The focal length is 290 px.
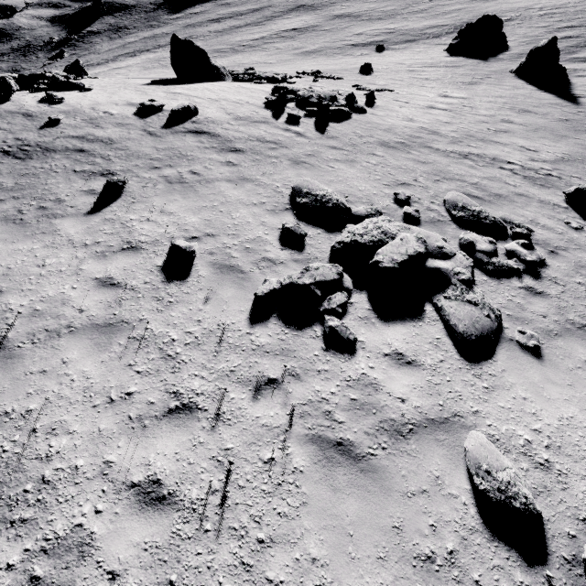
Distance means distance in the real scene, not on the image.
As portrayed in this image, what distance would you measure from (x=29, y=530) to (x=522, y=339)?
8259 millimetres

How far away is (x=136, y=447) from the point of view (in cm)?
404

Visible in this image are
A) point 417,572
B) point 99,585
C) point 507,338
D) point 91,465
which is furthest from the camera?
point 507,338

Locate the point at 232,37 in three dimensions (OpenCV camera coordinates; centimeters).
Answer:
(-1192, -5011, 5738)

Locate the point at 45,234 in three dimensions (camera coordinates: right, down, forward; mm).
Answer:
(-5924, -1391, 7008)

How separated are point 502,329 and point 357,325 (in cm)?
313

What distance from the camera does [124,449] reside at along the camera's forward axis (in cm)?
401

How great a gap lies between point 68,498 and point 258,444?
238 centimetres

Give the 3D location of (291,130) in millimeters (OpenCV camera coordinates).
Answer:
(-58, -6821, 12297)

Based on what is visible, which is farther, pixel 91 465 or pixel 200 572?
pixel 91 465

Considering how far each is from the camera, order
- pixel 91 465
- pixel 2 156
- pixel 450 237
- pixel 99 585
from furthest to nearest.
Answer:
pixel 2 156 → pixel 450 237 → pixel 91 465 → pixel 99 585

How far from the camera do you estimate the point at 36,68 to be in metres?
77.6

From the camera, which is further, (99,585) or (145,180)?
(145,180)

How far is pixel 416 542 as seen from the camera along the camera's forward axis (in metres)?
3.59

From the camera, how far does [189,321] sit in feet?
18.0

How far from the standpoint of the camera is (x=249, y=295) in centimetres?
600

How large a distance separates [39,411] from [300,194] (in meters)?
7.27

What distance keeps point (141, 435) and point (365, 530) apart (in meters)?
3.22

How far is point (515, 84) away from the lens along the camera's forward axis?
20.0 meters

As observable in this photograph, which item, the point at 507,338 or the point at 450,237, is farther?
the point at 450,237

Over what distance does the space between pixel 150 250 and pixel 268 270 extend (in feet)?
9.10

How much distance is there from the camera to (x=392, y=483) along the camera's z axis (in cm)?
396

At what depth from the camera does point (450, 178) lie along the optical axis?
1050cm
